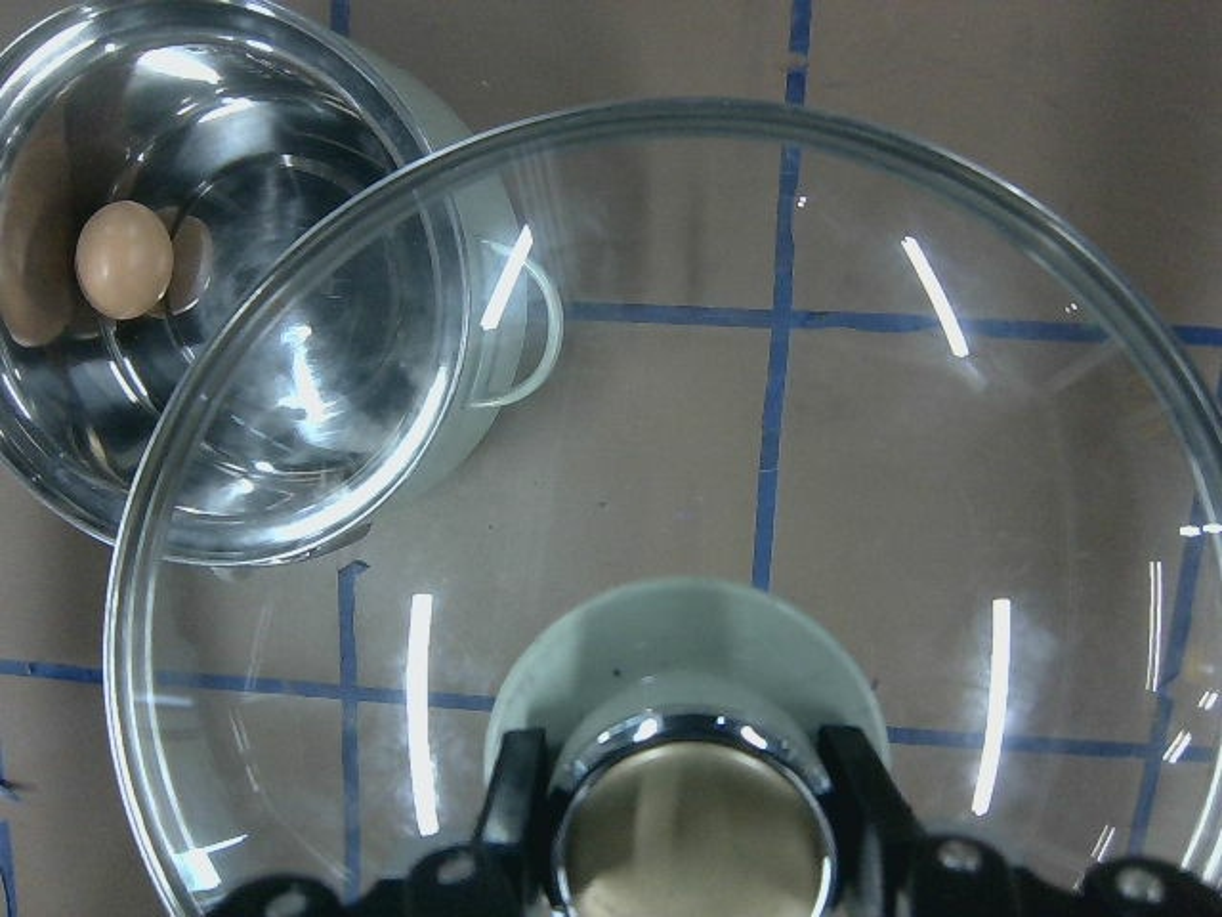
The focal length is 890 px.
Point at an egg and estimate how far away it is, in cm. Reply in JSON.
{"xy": [125, 249], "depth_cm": 43.1}
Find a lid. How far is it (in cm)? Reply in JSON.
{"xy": [854, 386], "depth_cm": 48.9}
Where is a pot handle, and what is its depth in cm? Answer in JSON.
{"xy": [527, 386], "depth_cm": 38.3}
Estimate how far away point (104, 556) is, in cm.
54.3
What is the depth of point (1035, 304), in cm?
47.3
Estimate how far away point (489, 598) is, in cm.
52.8
